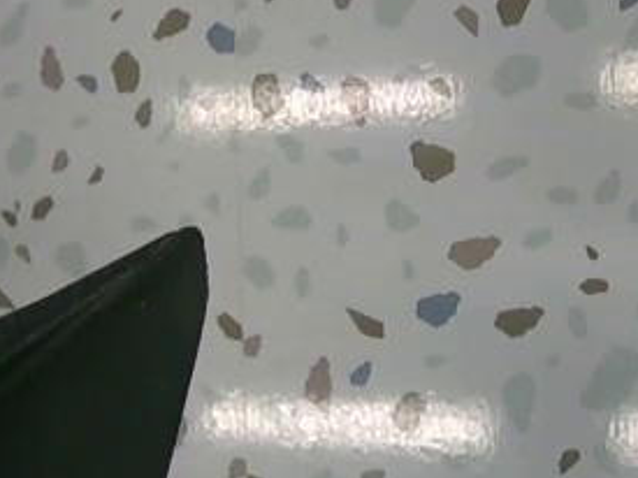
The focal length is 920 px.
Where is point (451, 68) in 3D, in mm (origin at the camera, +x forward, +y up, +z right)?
(345, 66, 51)

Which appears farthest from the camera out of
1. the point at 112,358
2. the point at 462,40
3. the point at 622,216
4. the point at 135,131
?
the point at 135,131

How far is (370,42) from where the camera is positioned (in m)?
0.36

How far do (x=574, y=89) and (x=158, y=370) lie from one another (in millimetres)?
233

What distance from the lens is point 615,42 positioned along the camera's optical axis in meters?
0.32

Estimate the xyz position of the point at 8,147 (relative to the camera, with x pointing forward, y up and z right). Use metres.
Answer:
(0.444, 0.043, -0.140)

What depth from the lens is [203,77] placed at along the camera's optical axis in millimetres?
395

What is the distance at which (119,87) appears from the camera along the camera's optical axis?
41.4 cm

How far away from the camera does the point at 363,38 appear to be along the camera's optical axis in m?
0.36

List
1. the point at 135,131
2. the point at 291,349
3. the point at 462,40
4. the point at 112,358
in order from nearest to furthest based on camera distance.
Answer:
the point at 112,358 → the point at 462,40 → the point at 291,349 → the point at 135,131

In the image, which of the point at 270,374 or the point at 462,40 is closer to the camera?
the point at 462,40

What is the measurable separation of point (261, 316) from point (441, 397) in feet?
0.27

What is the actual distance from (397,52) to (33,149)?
18.1 centimetres

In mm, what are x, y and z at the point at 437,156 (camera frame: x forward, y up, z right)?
(350, 32, 46)

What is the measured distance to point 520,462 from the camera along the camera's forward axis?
1.120 feet

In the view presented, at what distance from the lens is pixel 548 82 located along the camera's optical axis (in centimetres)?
32.8

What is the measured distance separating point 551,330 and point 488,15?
4.77 inches

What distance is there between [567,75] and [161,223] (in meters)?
0.18

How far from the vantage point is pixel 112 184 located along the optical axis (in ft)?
1.37

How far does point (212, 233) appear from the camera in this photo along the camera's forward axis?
397mm

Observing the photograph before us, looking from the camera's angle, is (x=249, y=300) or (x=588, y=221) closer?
(x=588, y=221)

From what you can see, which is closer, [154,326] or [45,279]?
[154,326]

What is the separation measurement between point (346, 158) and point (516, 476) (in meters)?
0.14
